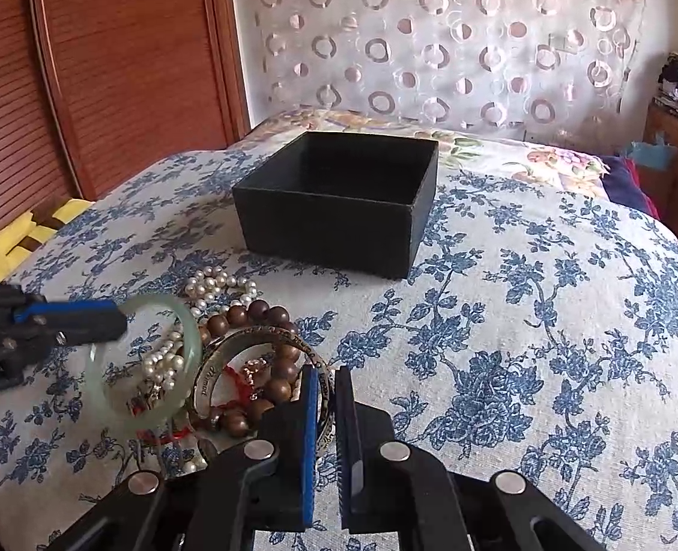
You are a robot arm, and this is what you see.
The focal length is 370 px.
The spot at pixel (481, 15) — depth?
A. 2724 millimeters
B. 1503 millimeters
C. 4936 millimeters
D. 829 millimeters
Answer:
B
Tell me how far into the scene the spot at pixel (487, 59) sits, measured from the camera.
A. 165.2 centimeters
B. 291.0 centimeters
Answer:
A
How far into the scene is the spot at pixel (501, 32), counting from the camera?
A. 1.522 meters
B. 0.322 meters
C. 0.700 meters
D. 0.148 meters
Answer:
A
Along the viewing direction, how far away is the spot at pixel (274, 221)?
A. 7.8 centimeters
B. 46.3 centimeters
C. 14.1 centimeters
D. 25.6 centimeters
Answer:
D
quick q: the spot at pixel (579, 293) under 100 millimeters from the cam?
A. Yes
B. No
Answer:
B
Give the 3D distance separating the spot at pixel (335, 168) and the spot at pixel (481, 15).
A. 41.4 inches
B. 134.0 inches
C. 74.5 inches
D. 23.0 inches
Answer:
C
